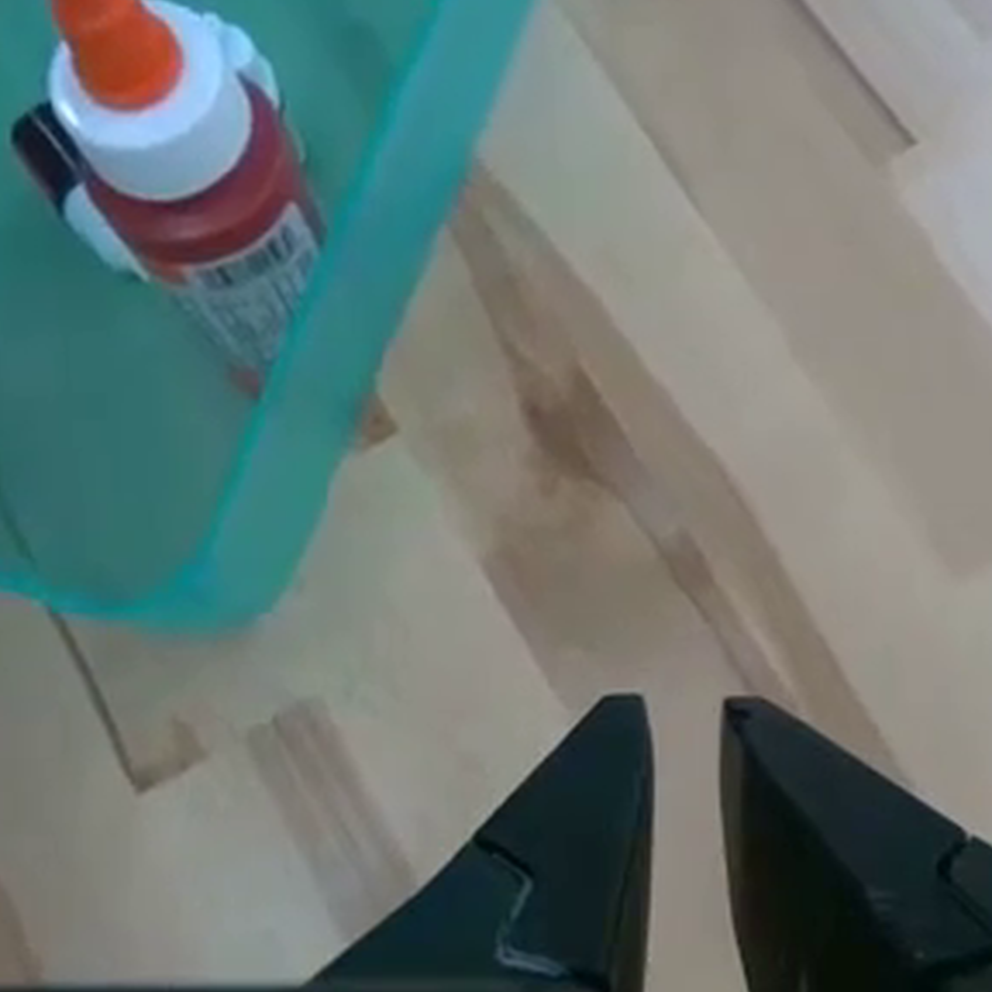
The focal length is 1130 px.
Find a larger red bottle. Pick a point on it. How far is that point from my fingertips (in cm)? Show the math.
Where the fingertips would meet: at (707, 762), depth ≈ 10.9 cm
Larger red bottle: at (201, 194), depth ≈ 17.5 cm
Ahead = object depth - fingertip depth = 17.5 - 10.9 = 6.6 cm
Right of the fingertips ≈ -7.3 cm
Down from the fingertips ≈ -7.7 cm
Total distance = sqrt(ahead^2 + right^2 + down^2) = sqrt(6.6^2 + (-7.3)^2 + (-7.7)^2) = 12.5 cm
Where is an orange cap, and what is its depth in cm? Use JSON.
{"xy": [125, 43], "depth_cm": 16.0}
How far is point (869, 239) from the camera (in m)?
0.270
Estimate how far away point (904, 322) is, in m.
0.265
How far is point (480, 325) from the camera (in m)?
0.265
